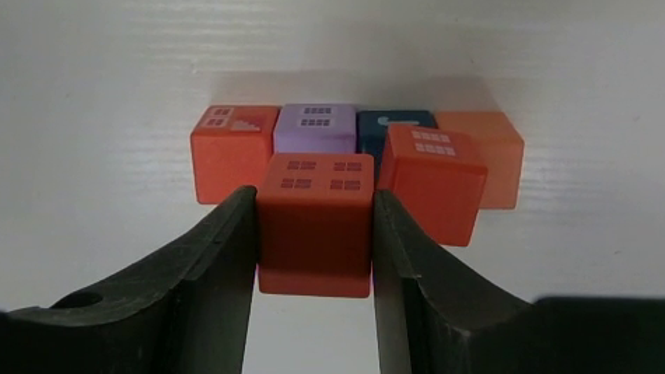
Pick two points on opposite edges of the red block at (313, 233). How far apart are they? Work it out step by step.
True size ~ 3.8 cm
Opposite edges: (312, 295), (316, 155)
Size in pixels = sqrt((316 - 312)**2 + (295 - 155)**2) = 140 px
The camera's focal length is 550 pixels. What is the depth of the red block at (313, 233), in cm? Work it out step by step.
Depth = focal length * true size / size in pixels = 550 * 3.8 / 140 = 14.9 cm
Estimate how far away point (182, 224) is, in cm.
24.6
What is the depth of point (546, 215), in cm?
24.2
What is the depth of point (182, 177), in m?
0.237
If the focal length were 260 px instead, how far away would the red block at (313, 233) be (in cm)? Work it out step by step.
Depth = focal length * true size / size in pixels = 260 * 3.8 / 140 = 7.1 cm
